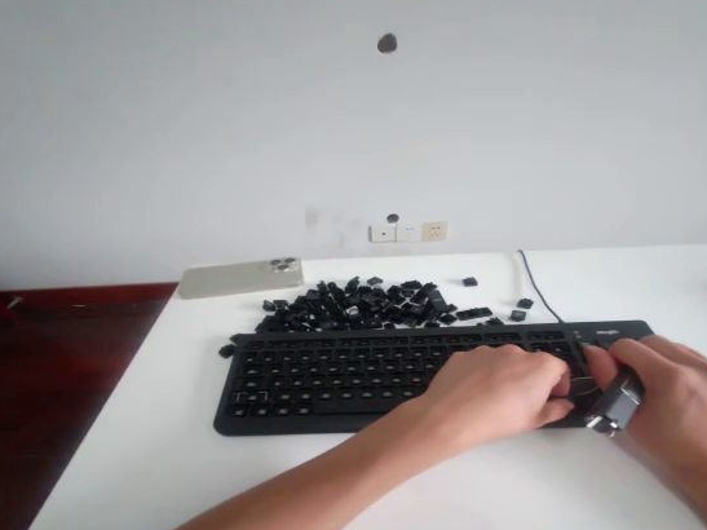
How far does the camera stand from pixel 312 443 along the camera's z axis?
0.294m

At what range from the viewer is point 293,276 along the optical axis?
1.810 ft

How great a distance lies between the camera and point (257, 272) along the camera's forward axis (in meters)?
0.565

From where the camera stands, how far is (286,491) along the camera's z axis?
20.9cm

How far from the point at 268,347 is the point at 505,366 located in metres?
0.243

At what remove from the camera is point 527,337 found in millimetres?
391

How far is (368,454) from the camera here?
221 millimetres

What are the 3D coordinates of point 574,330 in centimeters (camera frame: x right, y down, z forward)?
(22.5, 8.6, 39.2)

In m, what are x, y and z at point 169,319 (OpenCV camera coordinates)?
(-0.224, 0.088, 0.488)

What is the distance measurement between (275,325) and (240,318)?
0.157ft

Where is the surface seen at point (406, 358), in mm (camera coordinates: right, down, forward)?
(52, 120, 380)

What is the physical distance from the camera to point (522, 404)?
0.790 ft

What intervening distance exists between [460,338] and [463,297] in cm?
9.8

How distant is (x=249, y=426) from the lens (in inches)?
12.55

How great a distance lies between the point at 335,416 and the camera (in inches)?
12.68
